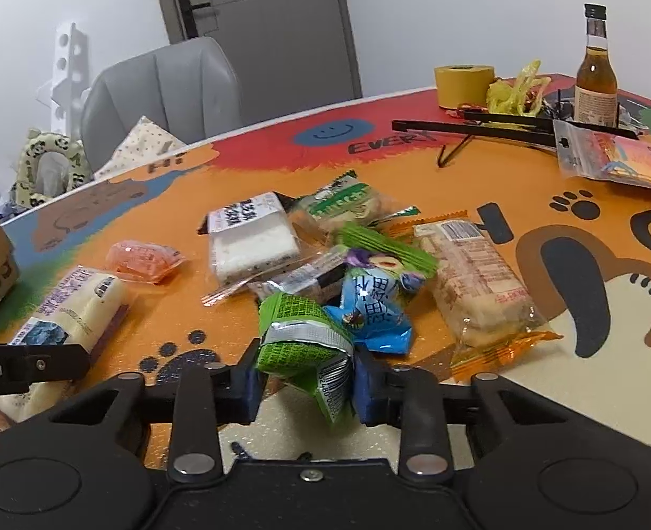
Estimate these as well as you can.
what is distance of the point at (155, 78) to the camera
Answer in a sentence.
The z-distance from the camera to the point at (155, 78) is 96.2 cm.
What's the distance from my viewpoint to the point at (499, 157)? Answer in a sentence.
From the viewpoint of this photo, the point at (499, 157) is 33.0 cm away.
What distance is the point at (397, 300) from the camera at? Answer in a sentence.
The camera is separated from the point at (397, 300) by 18.2 cm.
The point at (312, 375) vs the point at (306, 138): is the first one nearer the camera? True or false?
True.
